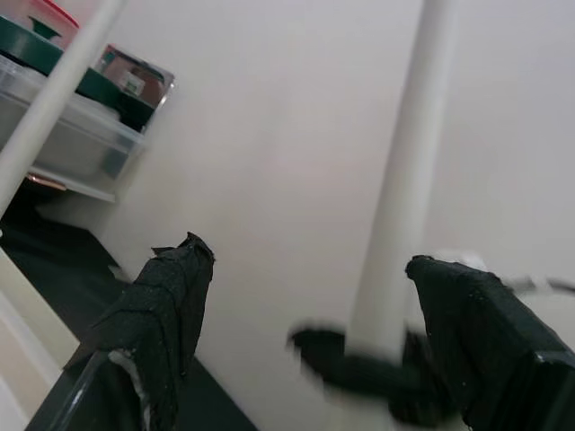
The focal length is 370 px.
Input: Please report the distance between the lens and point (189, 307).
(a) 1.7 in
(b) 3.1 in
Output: (b) 3.1 in
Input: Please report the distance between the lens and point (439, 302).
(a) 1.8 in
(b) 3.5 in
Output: (b) 3.5 in
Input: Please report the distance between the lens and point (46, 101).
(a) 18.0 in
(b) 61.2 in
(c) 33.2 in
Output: (a) 18.0 in
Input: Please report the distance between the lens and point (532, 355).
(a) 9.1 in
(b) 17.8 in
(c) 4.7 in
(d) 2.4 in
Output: (d) 2.4 in
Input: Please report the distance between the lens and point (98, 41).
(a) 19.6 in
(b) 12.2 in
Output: (a) 19.6 in
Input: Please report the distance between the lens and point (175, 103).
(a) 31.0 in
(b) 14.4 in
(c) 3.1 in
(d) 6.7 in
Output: (a) 31.0 in
